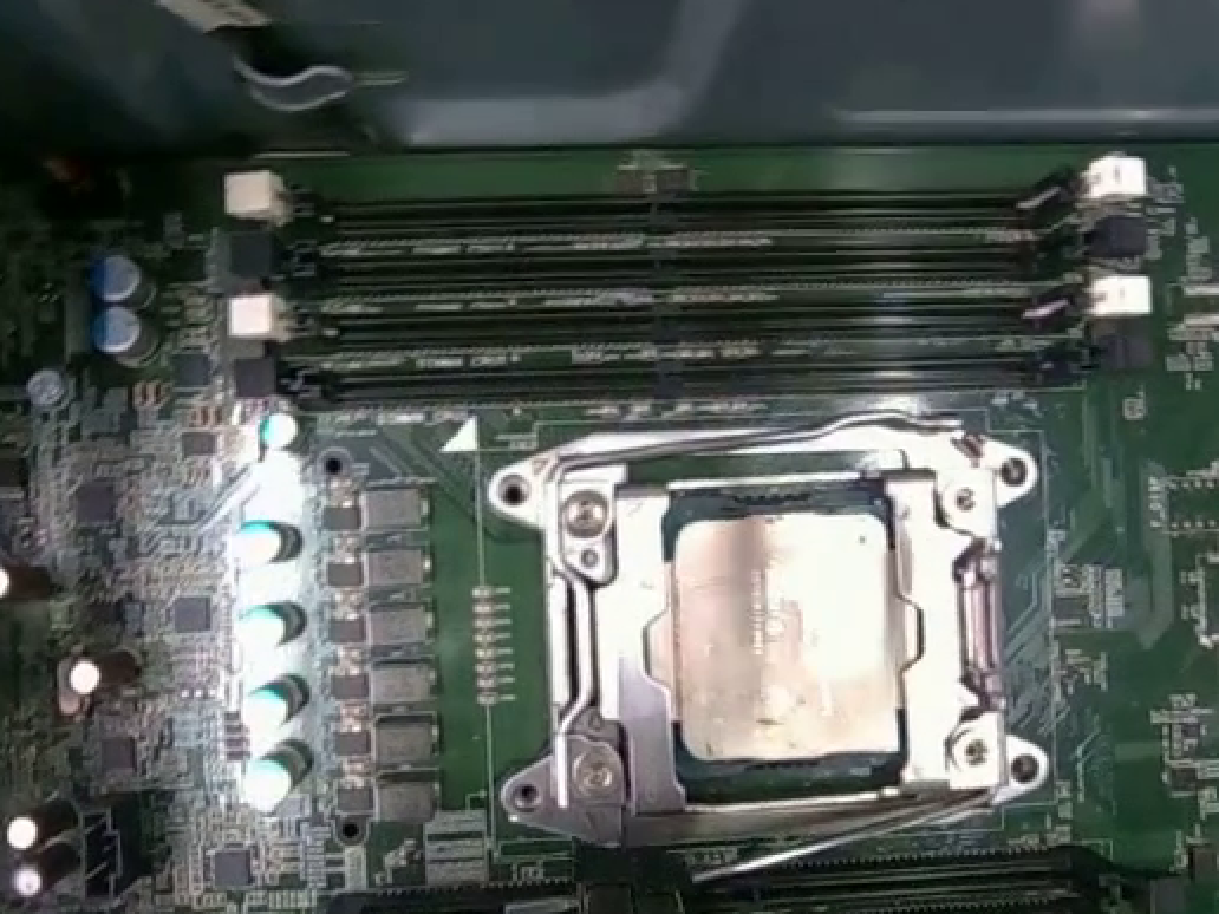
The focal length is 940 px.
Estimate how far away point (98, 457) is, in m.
0.17
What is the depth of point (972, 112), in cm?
16.9
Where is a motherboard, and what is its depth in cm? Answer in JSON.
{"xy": [369, 539], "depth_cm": 17.0}
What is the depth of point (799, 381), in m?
0.17
